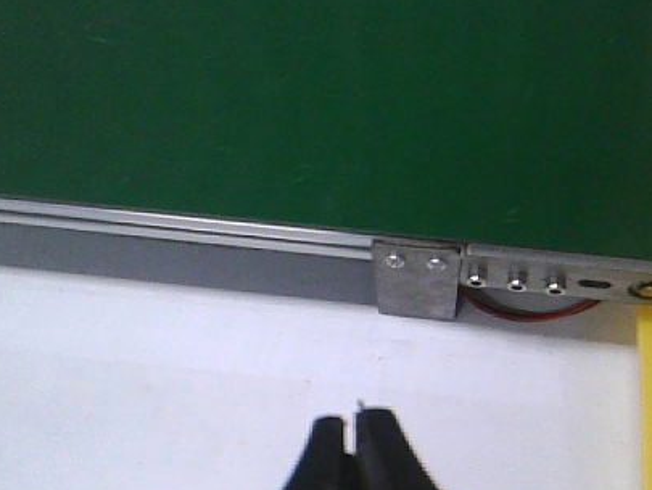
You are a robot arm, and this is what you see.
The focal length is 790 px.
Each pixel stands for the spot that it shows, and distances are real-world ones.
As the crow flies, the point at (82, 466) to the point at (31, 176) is 12.1 cm.
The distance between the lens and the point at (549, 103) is 31.0 cm.
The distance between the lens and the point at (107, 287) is 37.1 cm.
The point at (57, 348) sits 36.0 cm from the camera.
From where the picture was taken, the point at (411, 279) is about 31.1 cm away.
